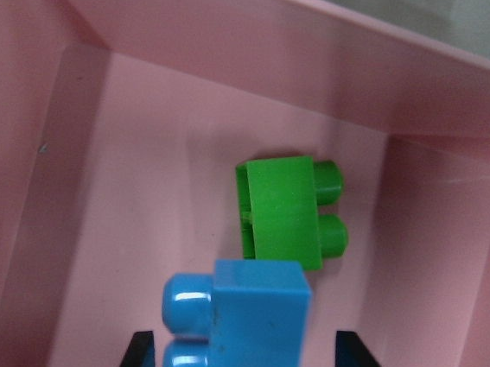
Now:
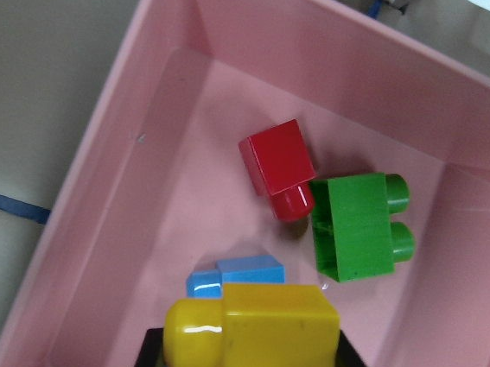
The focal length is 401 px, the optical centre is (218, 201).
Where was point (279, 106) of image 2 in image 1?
[194, 94]
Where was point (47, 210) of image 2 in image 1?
out of view
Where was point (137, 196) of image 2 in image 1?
[49, 208]
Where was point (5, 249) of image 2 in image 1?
out of view
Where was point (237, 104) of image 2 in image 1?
[146, 98]
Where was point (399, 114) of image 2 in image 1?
[315, 86]
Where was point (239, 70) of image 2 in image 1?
[144, 60]
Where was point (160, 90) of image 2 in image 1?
[59, 92]
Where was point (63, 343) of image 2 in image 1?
out of view
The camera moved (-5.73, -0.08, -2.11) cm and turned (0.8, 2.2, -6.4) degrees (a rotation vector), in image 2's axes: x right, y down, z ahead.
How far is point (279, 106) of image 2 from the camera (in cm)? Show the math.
Same point in image 1: (194, 94)
Lens distortion: small
Without the rotation = (194, 94) rotated by (-0.8, -2.2, 6.4) degrees = (190, 97)
Parallax in x = 190 - 279 = -89 px
Pixels from centre = 190 - 218 = -28 px
Depth = (focal length * move right - pixels from centre * move ahead) / parallax = (401 * (-5.73) - (-28) * (-2.11)) / (-89) = (-2297.73 - 59.08) / (-89) = -2356.81 / (-89) = 26.5 cm
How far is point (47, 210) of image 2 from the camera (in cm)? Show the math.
Same point in image 1: out of view, so can't triangulate
Estimated depth ~ 24.8 cm
